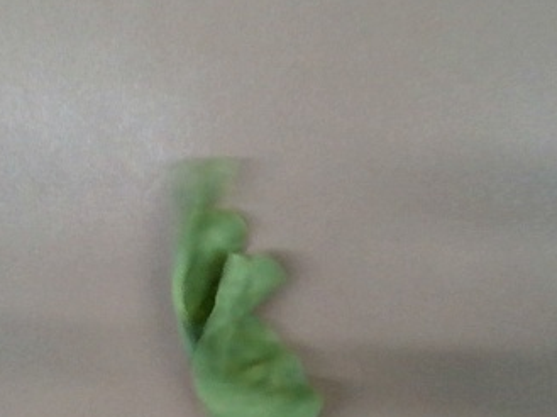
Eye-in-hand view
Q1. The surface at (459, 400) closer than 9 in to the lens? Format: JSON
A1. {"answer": false}

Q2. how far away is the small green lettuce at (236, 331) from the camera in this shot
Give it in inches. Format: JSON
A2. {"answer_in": 11.5}

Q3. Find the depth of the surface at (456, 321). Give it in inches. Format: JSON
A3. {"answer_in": 12.1}

